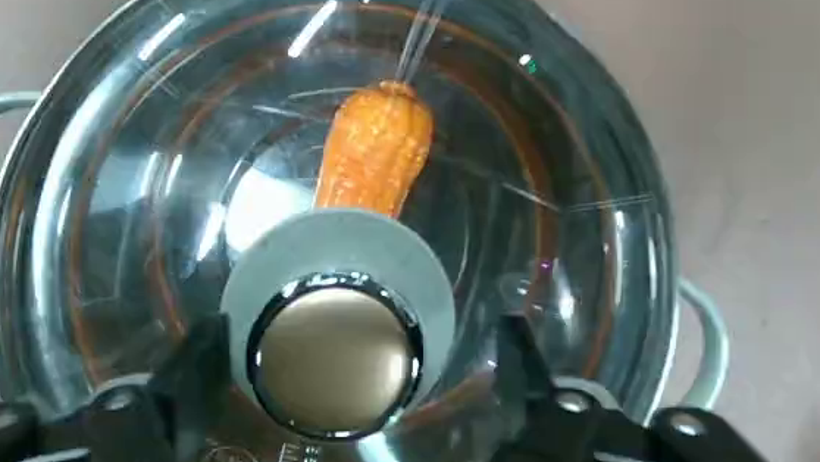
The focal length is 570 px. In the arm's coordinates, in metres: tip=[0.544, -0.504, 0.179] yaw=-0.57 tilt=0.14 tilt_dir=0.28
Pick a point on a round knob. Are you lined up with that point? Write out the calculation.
Round knob: pixel (332, 356)
Spot straight below the gripper: (366, 335)
Offset right in the picture ≈ -0.009 m
Offset up in the picture ≈ 0.001 m
Picture right, in the arm's axes = (cos(yaw), sin(yaw)) = (cos(-0.57), sin(-0.57)) = (0.842, -0.540)
Picture up, in the arm's axes = (-sin(yaw), cos(yaw)) = (0.540, 0.842)
Move = offset right · picture right + offset up · picture up = -0.009 · (0.842, -0.540) + 0.001 · (0.540, 0.842) = (-0.007, 0.006) m
New position = tip + move = (0.544, -0.504) + (-0.007, 0.006) = (0.537, -0.498) m
Distance to move = √((-0.007)² + 0.006²) = 0.009 m
Lined up (within 0.02 m)? 0.009 < 0.02, so yes
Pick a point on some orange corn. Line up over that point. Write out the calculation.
Orange corn: pixel (372, 150)
Spot straight below the gripper: (366, 335)
Offset right in the picture ≈ 0.004 m
Offset up in the picture ≈ 0.049 m
Picture right, in the arm's axes = (cos(yaw), sin(yaw)) = (cos(-0.57), sin(-0.57)) = (0.842, -0.540)
Picture up, in the arm's axes = (-sin(yaw), cos(yaw)) = (0.540, 0.842)
Move = offset right · picture right + offset up · picture up = 0.004 · (0.842, -0.540) + 0.049 · (0.540, 0.842) = (0.030, 0.039) m
New position = tip + move = (0.544, -0.504) + (0.030, 0.039) = (0.574, -0.465) m
Distance to move = √(0.030² + 0.039²) = 0.049 m
Lined up to begin with (within 0.02 m)? 0.049 ≥ 0.02, so no
